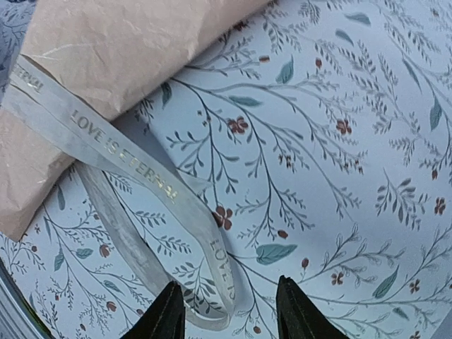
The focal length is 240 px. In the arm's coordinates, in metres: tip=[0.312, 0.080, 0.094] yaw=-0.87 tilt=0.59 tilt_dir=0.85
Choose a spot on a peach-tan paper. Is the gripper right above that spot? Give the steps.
Peach-tan paper: at (110, 51)
Where the gripper would land: (241, 250)
Error right in the picture ≈ -0.105 m
Error up in the picture ≈ 0.166 m
Picture right, in the arm's axes = (cos(yaw), sin(yaw)) = (cos(-0.87), sin(-0.87)) = (0.645, -0.764)
Picture up, in the arm's axes = (-sin(yaw), cos(yaw)) = (0.764, 0.645)
Move = error right × picture right + error up × picture up = -0.105 × (0.645, -0.764) + 0.166 × (0.764, 0.645) = (0.059, 0.187) m
Target = tip + move = (0.312, 0.080) + (0.059, 0.187) = (0.371, 0.267) m
Length of the move = √(0.059² + 0.187²) = 0.196 m
Lined up (within 0.02 m)? 0.196 ≥ 0.02, so no
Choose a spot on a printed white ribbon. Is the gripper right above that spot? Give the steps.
Printed white ribbon: at (35, 98)
Where the gripper would land: (241, 250)
Error right in the picture ≈ -0.187 m
Error up in the picture ≈ 0.133 m
Picture right, in the arm's axes = (cos(yaw), sin(yaw)) = (cos(-0.87), sin(-0.87)) = (0.645, -0.764)
Picture up, in the arm's axes = (-sin(yaw), cos(yaw)) = (0.764, 0.645)
Move = error right × picture right + error up × picture up = -0.187 × (0.645, -0.764) + 0.133 × (0.764, 0.645) = (-0.019, 0.229) m
Target = tip + move = (0.312, 0.080) + (-0.019, 0.229) = (0.293, 0.309) m
Length of the move = √((-0.019)² + 0.229²) = 0.230 m
Lined up (within 0.02 m)? 0.230 ≥ 0.02, so no
